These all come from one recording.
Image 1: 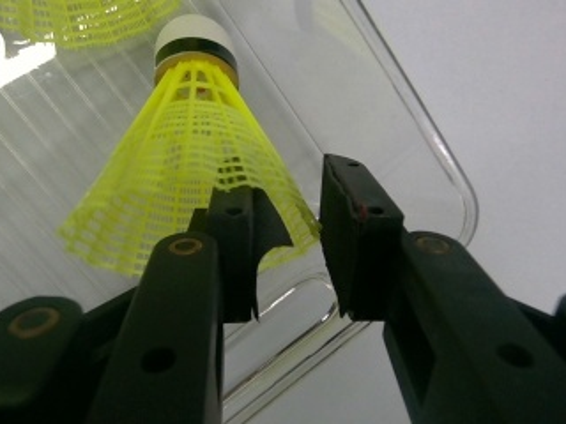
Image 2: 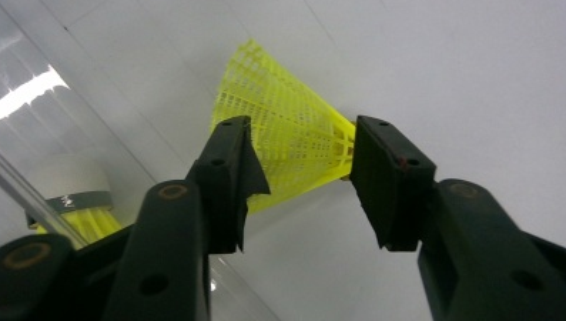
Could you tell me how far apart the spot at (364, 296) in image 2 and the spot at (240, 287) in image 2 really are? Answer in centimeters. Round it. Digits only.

7

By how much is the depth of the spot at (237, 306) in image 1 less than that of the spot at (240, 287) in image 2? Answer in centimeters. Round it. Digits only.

7

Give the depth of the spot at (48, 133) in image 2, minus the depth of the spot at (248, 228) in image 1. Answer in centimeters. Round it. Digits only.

4

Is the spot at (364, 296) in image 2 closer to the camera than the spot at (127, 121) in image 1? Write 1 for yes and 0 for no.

0

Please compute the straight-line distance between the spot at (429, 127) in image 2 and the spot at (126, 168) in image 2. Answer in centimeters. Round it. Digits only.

15

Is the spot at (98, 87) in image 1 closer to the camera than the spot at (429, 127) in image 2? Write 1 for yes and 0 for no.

1

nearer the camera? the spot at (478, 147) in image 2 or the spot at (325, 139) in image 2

spot at (325, 139) in image 2

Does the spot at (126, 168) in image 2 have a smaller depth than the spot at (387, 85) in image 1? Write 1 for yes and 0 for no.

1

